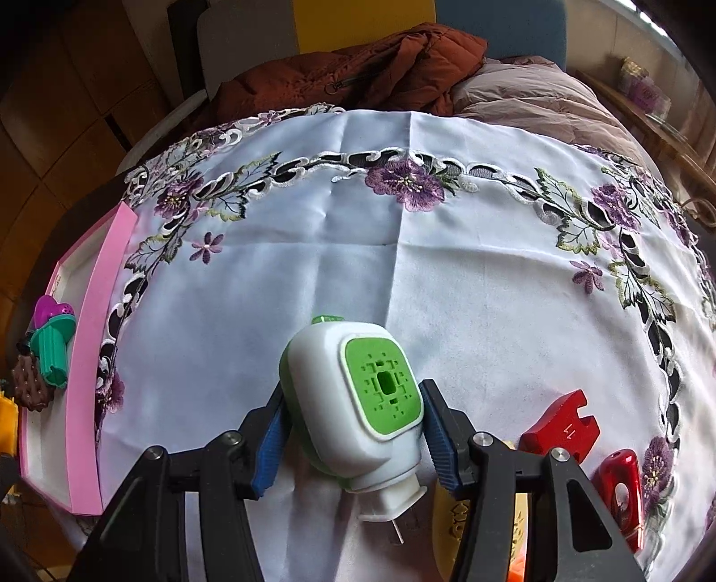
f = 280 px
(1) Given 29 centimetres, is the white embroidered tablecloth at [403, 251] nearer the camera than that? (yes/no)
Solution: yes
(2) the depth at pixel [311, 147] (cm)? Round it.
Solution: 22 centimetres
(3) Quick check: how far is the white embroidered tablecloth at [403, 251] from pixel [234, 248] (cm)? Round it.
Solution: 11 centimetres
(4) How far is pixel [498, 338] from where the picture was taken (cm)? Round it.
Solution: 13 centimetres
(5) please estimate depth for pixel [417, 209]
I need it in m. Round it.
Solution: 0.17 metres
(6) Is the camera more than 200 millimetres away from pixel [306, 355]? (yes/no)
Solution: no
